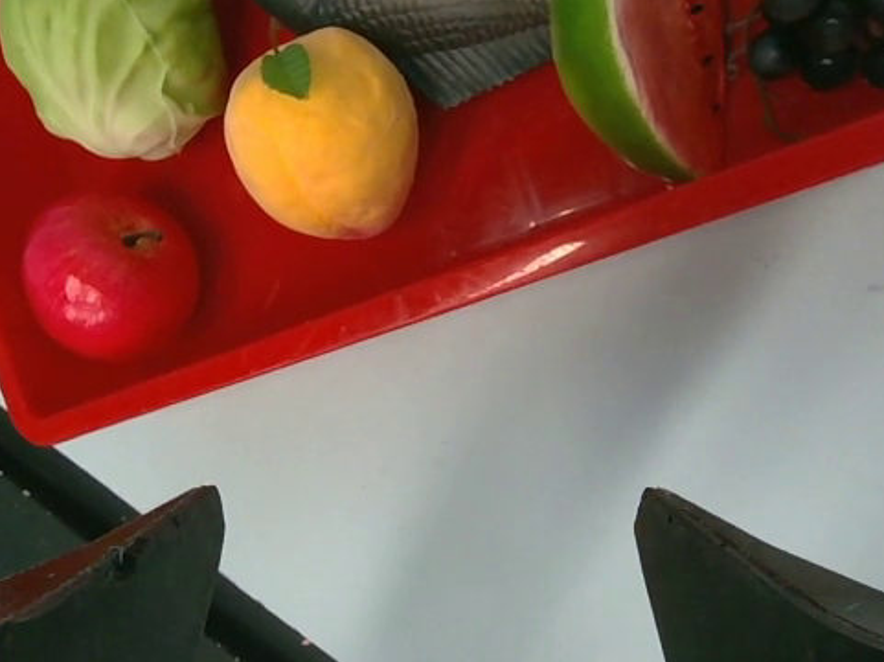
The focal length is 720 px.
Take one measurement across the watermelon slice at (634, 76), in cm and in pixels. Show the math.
Actual size ≈ 6.1 cm
Endpoints: (561, 76), (723, 76)
Size in pixels = 723 - 561 = 162 px
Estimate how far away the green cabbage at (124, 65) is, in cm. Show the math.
Actual size ≈ 9.1 cm
Endpoints: (8, 65), (225, 65)
Size in pixels = 225 - 8 = 217 px
Depth = focal length × actual size / size in pixels = 720 × 9.1 / 217 = 30.2 cm
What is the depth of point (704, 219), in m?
0.224
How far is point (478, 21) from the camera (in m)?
0.285
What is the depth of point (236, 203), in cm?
36.2
